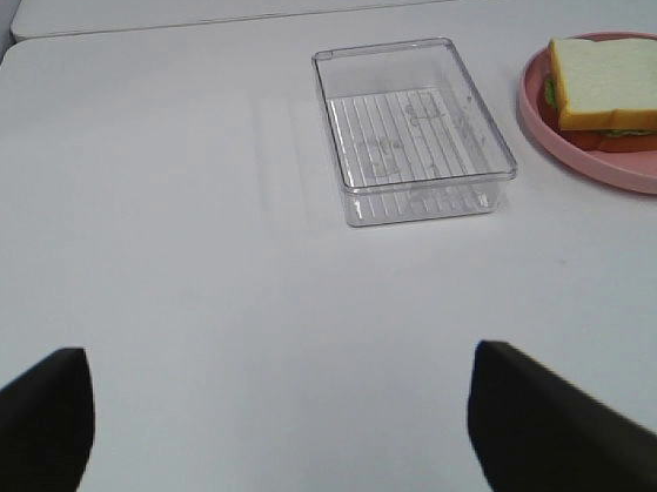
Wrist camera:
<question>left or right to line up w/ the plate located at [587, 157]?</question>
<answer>right</answer>
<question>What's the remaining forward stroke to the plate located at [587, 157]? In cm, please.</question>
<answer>36.2</answer>
